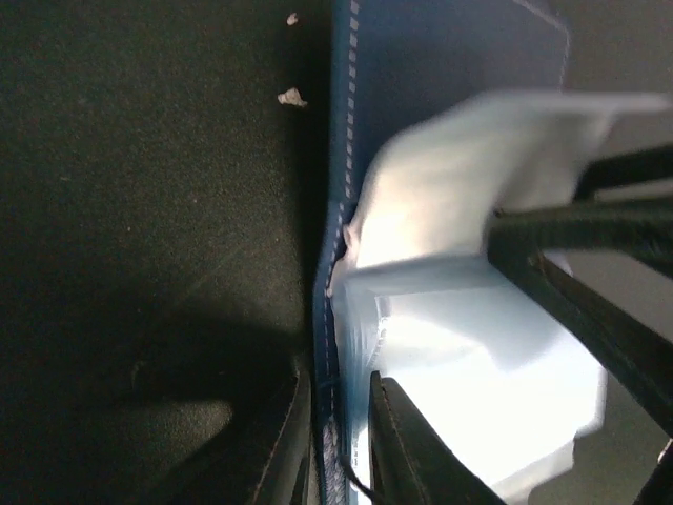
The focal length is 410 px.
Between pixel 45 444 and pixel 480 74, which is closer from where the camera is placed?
pixel 45 444

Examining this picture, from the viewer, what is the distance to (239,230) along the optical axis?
9.0cm

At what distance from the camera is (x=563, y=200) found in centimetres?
14.4

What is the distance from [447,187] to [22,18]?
9.6cm

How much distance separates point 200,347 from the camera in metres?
0.086

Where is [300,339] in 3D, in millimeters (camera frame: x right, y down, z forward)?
(-9, 20, 99)

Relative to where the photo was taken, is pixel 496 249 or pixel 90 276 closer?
pixel 90 276

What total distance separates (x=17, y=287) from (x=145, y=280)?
20 mm

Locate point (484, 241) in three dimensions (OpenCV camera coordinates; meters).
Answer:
(0.045, -0.004, 0.126)

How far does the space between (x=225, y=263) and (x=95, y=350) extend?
29mm

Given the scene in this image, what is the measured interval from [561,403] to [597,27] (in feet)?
0.499

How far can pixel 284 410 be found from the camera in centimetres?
7.2

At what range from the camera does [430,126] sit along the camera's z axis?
10.8 cm

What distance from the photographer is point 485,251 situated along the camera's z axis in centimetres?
12.8

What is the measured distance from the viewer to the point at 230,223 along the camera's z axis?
0.089 meters

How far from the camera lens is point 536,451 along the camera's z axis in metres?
0.149

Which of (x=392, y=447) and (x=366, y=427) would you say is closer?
(x=392, y=447)
